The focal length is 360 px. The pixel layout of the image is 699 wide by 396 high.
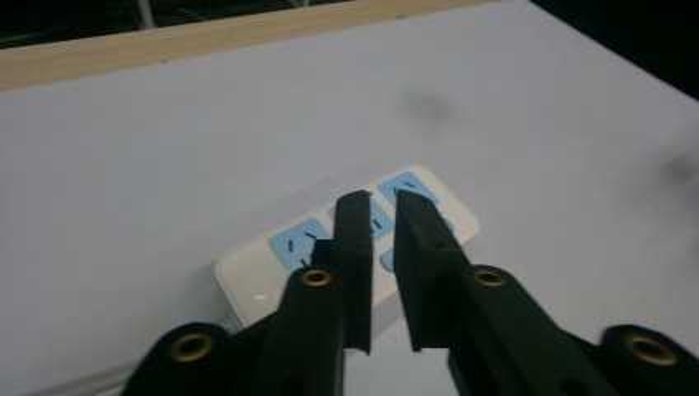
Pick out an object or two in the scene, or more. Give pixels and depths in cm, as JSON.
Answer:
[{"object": "power strip", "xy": [289, 254], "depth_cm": 20.5}]

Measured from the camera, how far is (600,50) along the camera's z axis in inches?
20.96

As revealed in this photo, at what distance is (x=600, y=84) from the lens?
0.465 metres

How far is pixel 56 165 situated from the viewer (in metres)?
0.246

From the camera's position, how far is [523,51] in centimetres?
48.0

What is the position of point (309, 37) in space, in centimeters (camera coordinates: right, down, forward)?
(-4.6, -18.2, 40.2)

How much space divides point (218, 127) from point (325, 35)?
19.2 centimetres

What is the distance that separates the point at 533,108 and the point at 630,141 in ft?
0.377

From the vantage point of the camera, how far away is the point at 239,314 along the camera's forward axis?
0.597ft

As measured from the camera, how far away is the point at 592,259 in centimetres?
28.5

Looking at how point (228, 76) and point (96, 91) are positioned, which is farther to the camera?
point (228, 76)

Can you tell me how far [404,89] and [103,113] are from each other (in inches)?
10.79

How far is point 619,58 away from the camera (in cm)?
52.5

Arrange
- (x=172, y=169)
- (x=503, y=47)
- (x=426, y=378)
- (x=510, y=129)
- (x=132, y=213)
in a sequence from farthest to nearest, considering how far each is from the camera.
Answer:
1. (x=503, y=47)
2. (x=510, y=129)
3. (x=172, y=169)
4. (x=132, y=213)
5. (x=426, y=378)

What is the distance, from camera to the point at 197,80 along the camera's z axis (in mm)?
324

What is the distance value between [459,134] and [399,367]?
8.92 inches

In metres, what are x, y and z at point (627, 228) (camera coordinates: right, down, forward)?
(0.245, 0.027, 0.314)

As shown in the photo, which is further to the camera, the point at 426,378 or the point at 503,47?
the point at 503,47
